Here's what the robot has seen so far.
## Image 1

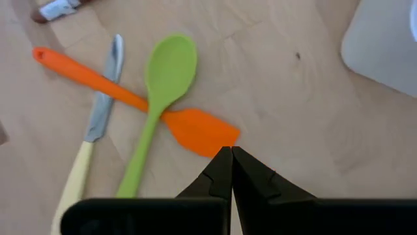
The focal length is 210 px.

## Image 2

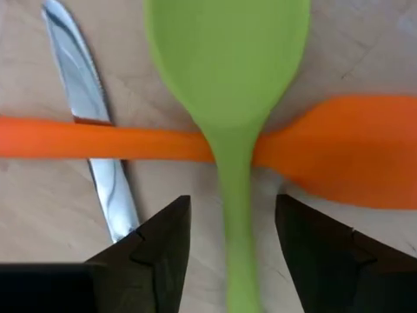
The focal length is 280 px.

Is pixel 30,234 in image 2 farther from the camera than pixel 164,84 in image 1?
no
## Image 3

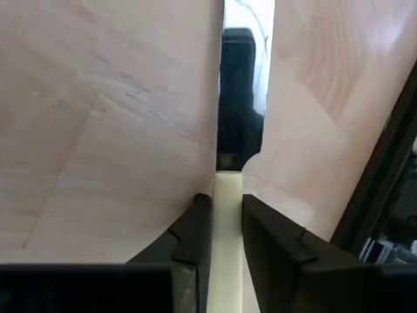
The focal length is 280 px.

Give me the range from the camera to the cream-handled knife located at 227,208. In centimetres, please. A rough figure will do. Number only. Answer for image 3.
10
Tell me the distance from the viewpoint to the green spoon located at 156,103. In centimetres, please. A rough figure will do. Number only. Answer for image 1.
20
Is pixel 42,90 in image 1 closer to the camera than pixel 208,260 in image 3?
no
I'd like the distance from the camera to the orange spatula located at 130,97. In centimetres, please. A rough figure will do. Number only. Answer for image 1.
21
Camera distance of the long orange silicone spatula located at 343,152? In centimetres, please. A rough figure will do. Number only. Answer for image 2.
8
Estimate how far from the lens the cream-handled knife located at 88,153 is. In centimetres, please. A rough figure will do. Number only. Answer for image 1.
21
